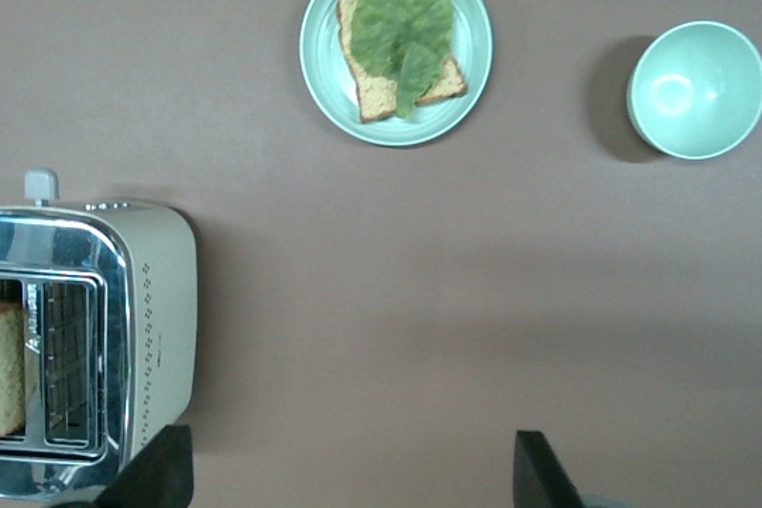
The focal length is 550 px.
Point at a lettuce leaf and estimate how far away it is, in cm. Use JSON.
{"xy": [404, 7], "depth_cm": 55.6}
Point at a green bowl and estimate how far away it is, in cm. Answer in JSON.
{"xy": [699, 78], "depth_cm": 57.8}
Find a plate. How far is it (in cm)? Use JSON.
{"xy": [329, 78], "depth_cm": 58.3}
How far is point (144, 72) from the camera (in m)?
0.590
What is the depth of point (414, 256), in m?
0.617
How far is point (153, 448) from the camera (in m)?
0.135
